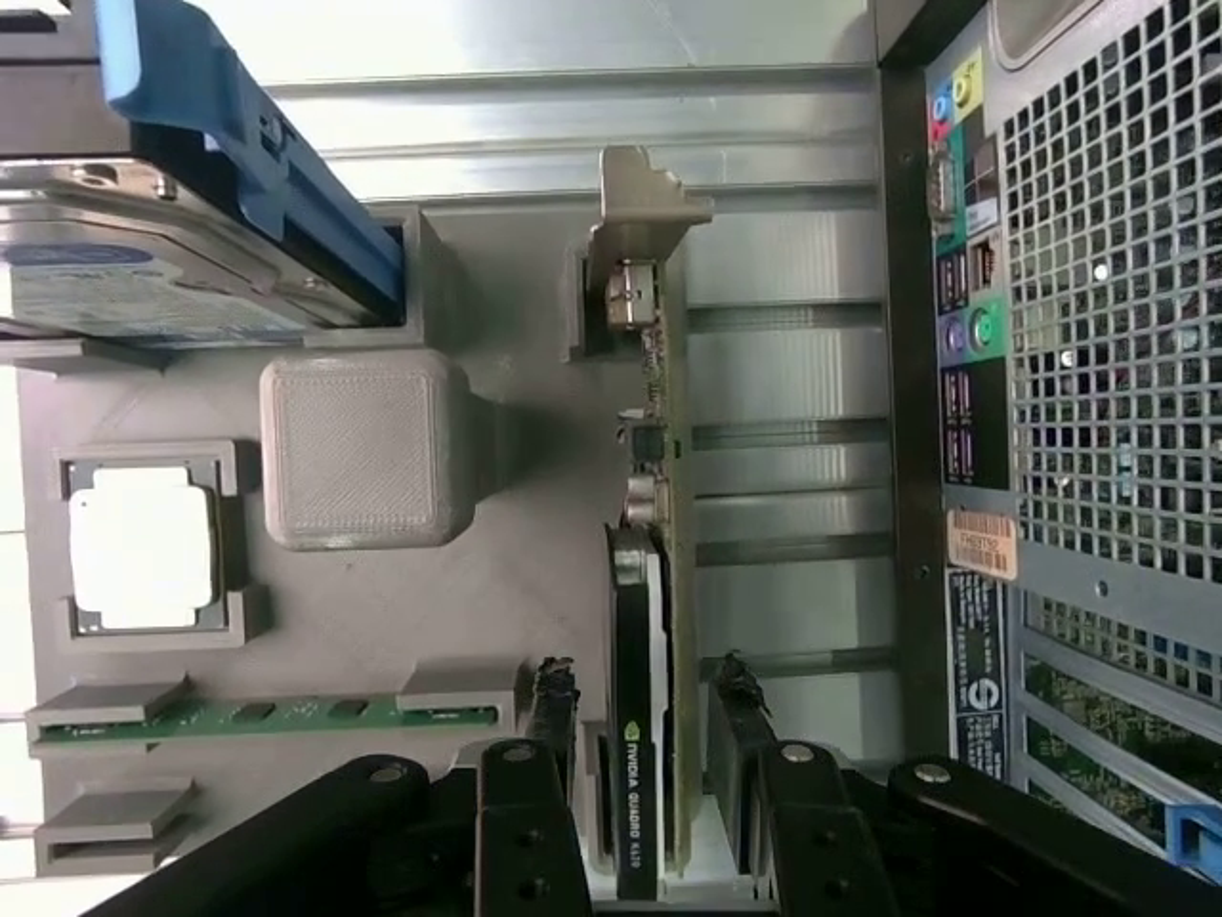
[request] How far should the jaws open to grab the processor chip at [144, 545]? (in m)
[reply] 0.044
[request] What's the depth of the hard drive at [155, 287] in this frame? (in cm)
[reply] 15.5
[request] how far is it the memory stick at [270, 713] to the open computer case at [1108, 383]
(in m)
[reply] 0.246
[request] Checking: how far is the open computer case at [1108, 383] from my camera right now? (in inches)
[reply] 6.5
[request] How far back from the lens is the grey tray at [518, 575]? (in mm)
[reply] 249
